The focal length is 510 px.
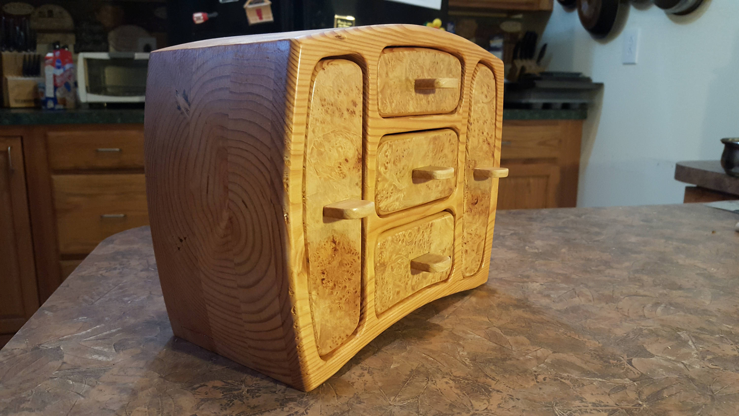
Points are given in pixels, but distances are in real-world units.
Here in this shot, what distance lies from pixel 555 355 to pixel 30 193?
210cm

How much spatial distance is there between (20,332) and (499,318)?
550 mm

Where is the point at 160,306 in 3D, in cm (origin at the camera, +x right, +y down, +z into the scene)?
(-27, 13, 66)

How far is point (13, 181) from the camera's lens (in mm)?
1950

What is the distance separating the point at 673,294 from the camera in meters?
0.71

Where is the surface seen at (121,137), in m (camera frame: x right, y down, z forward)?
(-0.96, -0.27, 1.98)

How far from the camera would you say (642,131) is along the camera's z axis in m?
2.03

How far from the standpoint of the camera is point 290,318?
472 millimetres

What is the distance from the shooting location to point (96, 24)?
99.8 inches

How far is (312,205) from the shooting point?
0.47m

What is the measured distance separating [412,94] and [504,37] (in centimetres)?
269

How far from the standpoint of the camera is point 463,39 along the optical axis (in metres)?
0.66

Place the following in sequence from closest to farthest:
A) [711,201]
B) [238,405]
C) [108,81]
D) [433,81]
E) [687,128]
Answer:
[238,405], [433,81], [711,201], [687,128], [108,81]

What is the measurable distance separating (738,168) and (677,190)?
612 mm

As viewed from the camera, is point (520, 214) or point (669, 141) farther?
point (669, 141)

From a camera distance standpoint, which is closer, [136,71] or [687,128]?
[687,128]

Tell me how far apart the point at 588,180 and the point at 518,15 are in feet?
3.79

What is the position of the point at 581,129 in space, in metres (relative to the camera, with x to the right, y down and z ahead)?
(1.01, -0.38, 2.44)

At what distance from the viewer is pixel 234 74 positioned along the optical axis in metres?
0.46

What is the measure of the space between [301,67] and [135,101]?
195 centimetres

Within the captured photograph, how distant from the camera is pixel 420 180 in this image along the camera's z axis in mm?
608

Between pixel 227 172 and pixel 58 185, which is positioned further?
pixel 58 185

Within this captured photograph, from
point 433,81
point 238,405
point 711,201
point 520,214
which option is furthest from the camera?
point 711,201
